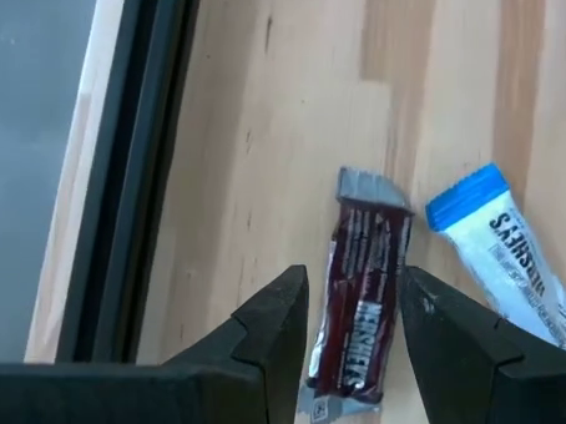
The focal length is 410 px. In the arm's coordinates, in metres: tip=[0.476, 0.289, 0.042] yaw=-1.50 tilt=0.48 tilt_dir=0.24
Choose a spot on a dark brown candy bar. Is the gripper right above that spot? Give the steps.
Dark brown candy bar: at (359, 306)
Going straight down, the gripper lands at: (359, 282)
Offset right in the image ≈ -0.001 m
Offset up in the image ≈ -0.008 m
Image right, in the arm's axes = (cos(yaw), sin(yaw)) = (cos(-1.50), sin(-1.50)) = (0.071, -0.997)
Image up, in the arm's axes = (-sin(yaw), cos(yaw)) = (0.997, 0.071)
Move = offset right × image right + offset up × image up = -0.001 × (0.071, -0.997) + (-0.008) × (0.997, 0.071) = (-0.008, 0.000) m
Target = tip + move = (0.476, 0.289) + (-0.008, 0.000) = (0.468, 0.289) m
Length of the move = √((-0.008)² + 0.000²) = 0.008 m
Lined up (within 0.02 m)? 0.008 < 0.02, so yes
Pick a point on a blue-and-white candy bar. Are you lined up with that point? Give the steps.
Blue-and-white candy bar: at (519, 269)
Going straight down, the gripper lands at: (359, 282)
Offset right in the image ≈ 0.052 m
Offset up in the image ≈ 0.003 m
Image right, in the arm's axes = (cos(yaw), sin(yaw)) = (cos(-1.50), sin(-1.50)) = (0.071, -0.997)
Image up, in the arm's axes = (-sin(yaw), cos(yaw)) = (0.997, 0.071)
Move = offset right × image right + offset up × image up = 0.052 × (0.071, -0.997) + 0.003 × (0.997, 0.071) = (0.007, -0.052) m
Target = tip + move = (0.476, 0.289) + (0.007, -0.052) = (0.483, 0.237) m
Length of the move = √(0.007² + (-0.052)²) = 0.052 m
Lined up (within 0.02 m)? 0.052 ≥ 0.02, so no
